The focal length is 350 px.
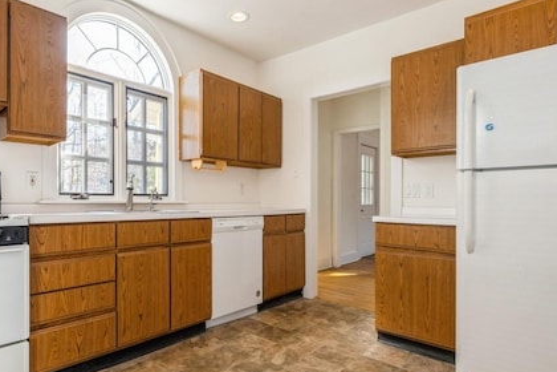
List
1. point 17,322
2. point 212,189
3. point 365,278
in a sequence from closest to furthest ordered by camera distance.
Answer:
point 17,322 < point 212,189 < point 365,278

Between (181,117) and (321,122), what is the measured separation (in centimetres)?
255

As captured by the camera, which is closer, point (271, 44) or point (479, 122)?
point (479, 122)

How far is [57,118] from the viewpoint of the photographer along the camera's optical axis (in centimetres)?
210

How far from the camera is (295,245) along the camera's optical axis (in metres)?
3.60

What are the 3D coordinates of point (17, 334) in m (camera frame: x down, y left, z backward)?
(0.74, 1.31, -1.59)

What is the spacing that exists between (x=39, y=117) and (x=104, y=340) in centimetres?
141

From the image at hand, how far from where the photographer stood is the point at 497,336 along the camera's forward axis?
1923mm

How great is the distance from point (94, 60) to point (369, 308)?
323cm

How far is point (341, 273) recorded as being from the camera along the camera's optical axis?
5015mm

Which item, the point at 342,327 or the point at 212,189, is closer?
the point at 342,327

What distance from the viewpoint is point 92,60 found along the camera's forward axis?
267 cm

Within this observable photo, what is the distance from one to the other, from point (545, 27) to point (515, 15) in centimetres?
17

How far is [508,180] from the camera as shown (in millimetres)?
1929

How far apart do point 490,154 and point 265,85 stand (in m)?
2.74

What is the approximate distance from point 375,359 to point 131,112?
105 inches

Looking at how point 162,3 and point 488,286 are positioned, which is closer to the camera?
point 488,286

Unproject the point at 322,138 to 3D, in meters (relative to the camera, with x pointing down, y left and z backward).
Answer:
(-0.67, -0.61, -5.33)

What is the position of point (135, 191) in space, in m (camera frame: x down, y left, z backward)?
(0.06, 1.24, -2.93)

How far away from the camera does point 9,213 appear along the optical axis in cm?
208

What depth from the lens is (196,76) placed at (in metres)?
3.16

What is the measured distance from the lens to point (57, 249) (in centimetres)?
180

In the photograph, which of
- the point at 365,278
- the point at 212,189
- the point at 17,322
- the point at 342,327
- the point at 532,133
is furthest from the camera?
the point at 365,278
